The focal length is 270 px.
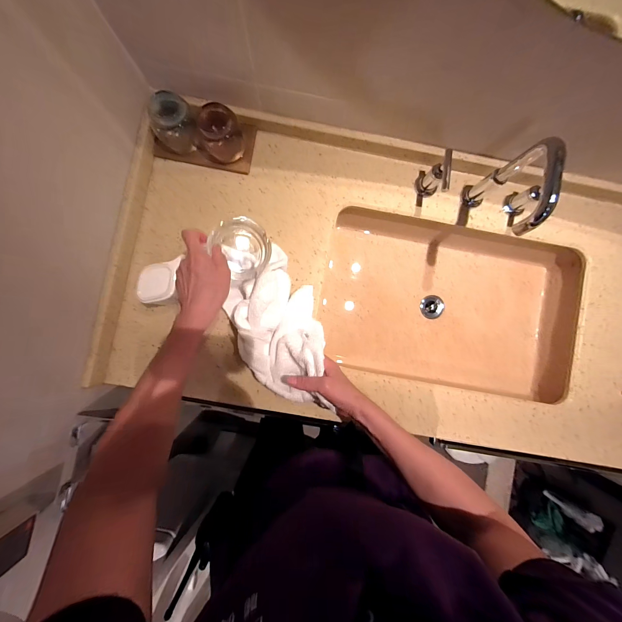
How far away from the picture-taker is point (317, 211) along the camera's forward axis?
590mm

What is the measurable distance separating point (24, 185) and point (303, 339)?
464mm

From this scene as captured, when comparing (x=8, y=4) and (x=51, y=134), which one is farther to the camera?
(x=51, y=134)

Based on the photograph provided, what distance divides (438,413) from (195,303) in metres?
0.53

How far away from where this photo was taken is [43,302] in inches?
17.42

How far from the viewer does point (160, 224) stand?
57.2cm

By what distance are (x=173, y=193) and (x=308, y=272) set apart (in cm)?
33.0

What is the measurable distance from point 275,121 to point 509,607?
714mm

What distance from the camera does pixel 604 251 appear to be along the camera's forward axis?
0.62 m

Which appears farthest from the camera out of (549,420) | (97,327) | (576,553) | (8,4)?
(576,553)

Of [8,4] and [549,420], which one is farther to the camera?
[549,420]

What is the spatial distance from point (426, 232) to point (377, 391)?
0.41 meters

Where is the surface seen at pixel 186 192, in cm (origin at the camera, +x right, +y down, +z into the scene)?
(-26.4, -25.3, 58.2)

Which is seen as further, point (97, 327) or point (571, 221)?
point (571, 221)

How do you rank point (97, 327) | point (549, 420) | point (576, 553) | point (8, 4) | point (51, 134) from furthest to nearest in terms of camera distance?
point (576, 553)
point (549, 420)
point (97, 327)
point (51, 134)
point (8, 4)

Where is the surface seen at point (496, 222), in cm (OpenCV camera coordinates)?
(41.1, -19.7, 60.7)

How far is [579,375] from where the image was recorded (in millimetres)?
604

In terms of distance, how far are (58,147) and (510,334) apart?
0.99 m

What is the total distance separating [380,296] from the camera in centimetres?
70.0

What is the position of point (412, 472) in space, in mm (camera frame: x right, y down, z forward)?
(148, 237, 403)

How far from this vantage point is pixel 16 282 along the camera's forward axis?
1.317ft

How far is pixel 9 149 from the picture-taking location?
35.6 cm

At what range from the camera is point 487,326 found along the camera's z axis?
0.71 metres
